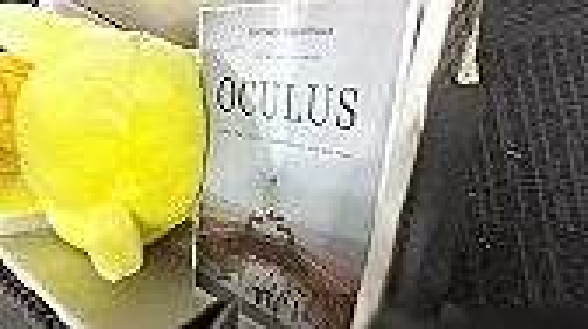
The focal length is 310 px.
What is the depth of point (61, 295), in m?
0.247
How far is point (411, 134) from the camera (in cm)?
12.3
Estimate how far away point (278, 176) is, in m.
0.232
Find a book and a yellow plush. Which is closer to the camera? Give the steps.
Book: pixel (320, 71), depth ~ 19.8 cm
Yellow plush: pixel (131, 138), depth ~ 22.9 cm
Comparison: 19.8 < 22.9
Answer: book
